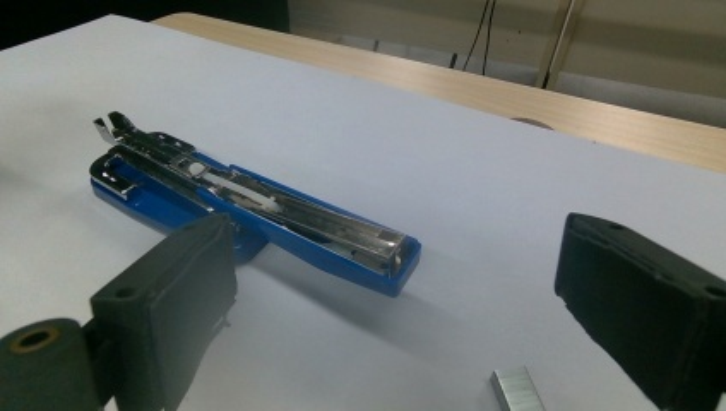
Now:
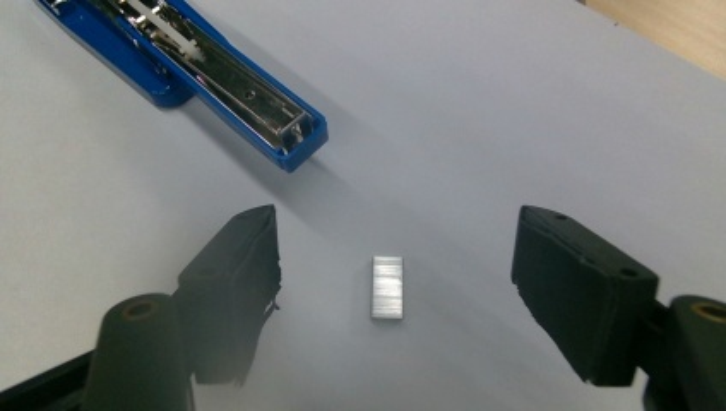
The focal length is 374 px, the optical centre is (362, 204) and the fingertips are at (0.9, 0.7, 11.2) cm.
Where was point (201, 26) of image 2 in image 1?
[275, 185]
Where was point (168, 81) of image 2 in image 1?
[240, 239]
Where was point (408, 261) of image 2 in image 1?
[530, 368]
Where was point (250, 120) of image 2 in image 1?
[349, 251]
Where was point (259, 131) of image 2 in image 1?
[359, 260]
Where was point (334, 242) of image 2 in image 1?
[445, 366]
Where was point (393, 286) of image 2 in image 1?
[529, 398]
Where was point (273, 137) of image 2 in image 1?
[377, 263]
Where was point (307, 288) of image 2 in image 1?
out of view
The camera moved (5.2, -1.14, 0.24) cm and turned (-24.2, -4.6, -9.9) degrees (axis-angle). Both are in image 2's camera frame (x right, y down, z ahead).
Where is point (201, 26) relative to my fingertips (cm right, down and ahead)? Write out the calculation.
Same point in image 1: (275, 185)
Lens distortion: small
With the camera's turn undone = (275, 185) rotated by (24.2, 4.6, 9.9) degrees = (317, 0)
Parallax in x = 317 - 201 = 116 px
Pixels from centre = 317 - 362 = -45 px
Depth = (focal length × move right - pixels from centre × move ahead) / parallax = (374 × 5.2 - (-45) × 0.24) / 116 = (1944.8 - (-10.8)) / 116 = 1955.6 / 116 = 16.9 cm
Right of the camera = (x - centre x) × depth / focal length = (201 - 362) × 16.9 / 374 = -7.3 cm
Down from the camera = (y - centre y) × depth / focal length = (26 - 204) × 16.9 / 374 = -8.0 cm
From the fingertips = (right, down, depth) - fingertips = (-7.3, -8.0, 16.9) - (0.9, 0.7, 11.2) = (-8.2, -8.7, 5.7) cm
Between the fingers? no
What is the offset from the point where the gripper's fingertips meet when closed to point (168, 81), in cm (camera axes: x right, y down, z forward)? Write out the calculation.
Same point in image 1: (240, 239)
Lens distortion: small
With the camera's turn undone = (240, 239) rotated by (24.2, 4.6, 9.9) degrees = (276, 58)
Parallax in x = 276 - 168 = 108 px
Pixels from centre = 276 - 362 = -86 px
Depth = (focal length × move right - pixels from centre × move ahead) / parallax = (374 × 5.2 - (-86) × 0.24) / 108 = (1944.8 - (-20.64)) / 108 = 1965.44 / 108 = 18.2 cm
Right of the camera = (x - centre x) × depth / focal length = (168 - 362) × 18.2 / 374 = -9.4 cm
Down from the camera = (y - centre y) × depth / focal length = (81 - 204) × 18.2 / 374 = -6.0 cm
From the fingertips = (right, down, depth) - fingertips = (-9.4, -6.0, 18.2) - (0.9, 0.7, 11.2) = (-10.3, -6.7, 7.0) cm
Between the fingers? no
